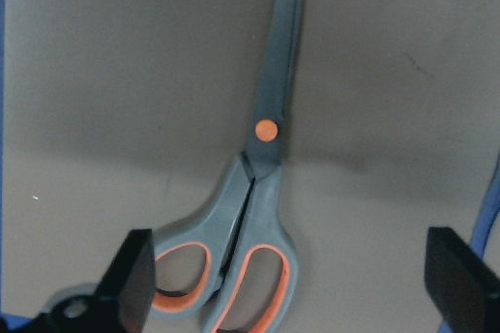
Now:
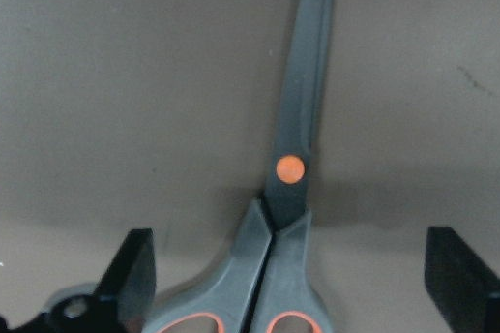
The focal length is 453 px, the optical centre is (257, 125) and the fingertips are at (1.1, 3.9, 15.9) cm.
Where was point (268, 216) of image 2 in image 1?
[248, 167]
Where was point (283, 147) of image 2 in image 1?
[261, 113]
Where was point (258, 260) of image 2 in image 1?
[240, 202]
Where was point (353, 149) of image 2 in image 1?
[318, 116]
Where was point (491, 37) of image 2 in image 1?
[432, 30]
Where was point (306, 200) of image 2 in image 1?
[278, 156]
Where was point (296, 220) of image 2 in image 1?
[270, 172]
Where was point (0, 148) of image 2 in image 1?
[38, 105]
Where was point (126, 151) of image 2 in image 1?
[138, 111]
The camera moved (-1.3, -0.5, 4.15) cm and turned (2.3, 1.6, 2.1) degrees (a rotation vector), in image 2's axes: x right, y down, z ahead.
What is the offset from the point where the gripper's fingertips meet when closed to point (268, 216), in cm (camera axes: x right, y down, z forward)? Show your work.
Same point in image 1: (248, 167)
Lens distortion: small
Without the rotation = (248, 167) rotated by (-2.3, -1.6, -2.1) degrees = (237, 186)
Shift in x = 237 − 268 = -31 px
Pixels from centre = 237 − 257 = -20 px
Depth = (focal length × move right − pixels from centre × move ahead) / shift = (453 × (-1.3) − (-20) × 4.15) / (-31) = (-588.9 − (-83)) / (-31) = -505.9 / (-31) = 16.3 cm
Right of the camera = (x − centre x) × depth / focal length = (268 − 257) × 16.3 / 453 = 0.4 cm
Down from the camera = (y − centre y) × depth / focal length = (216 − 125) × 16.3 / 453 = 3.3 cm
Offset = (right, down, depth) − fingertips = (0.4, 3.3, 16.3) − (1.1, 3.9, 15.9) = (-0.7, -0.6, 0.4) cm
Is that point where the fingertips would close? yes
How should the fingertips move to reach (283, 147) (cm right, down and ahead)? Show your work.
Same point in image 1: (261, 113)
Lens distortion: small
Without the rotation = (261, 113) rotated by (-2.3, -1.6, -2.1) degrees = (248, 131)
Shift in x = 248 − 283 = -35 px
Pixels from centre = 248 − 257 = -9 px
Depth = (focal length × move right − pixels from centre × move ahead) / shift = (453 × (-1.3) − (-9) × 4.15) / (-35) = (-588.9 − (-37.35)) / (-35) = -551.55 / (-35) = 15.8 cm
Right of the camera = (x − centre x) × depth / focal length = (283 − 257) × 15.8 / 453 = 0.9 cm
Down from the camera = (y − centre y) × depth / focal length = (147 − 125) × 15.8 / 453 = 0.8 cm
Offset = (right, down, depth) − fingertips = (0.9, 0.8, 15.8) − (1.1, 3.9, 15.9) = (-0.2, -3.1, -0.1) cm
Is that point where the fingertips would close? no
